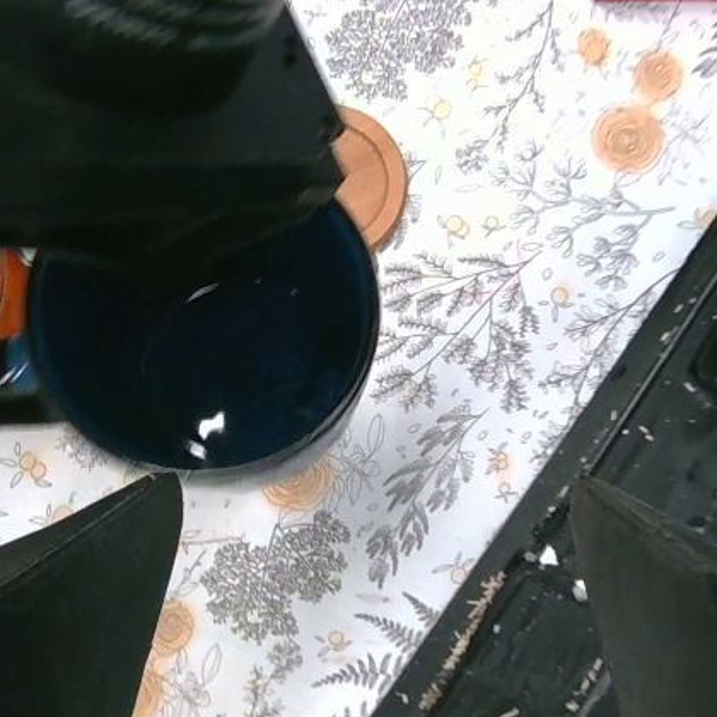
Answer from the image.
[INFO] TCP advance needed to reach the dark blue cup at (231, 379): 6 centimetres
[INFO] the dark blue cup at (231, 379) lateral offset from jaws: Left by 5 centimetres
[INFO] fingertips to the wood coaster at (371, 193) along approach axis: 24 centimetres
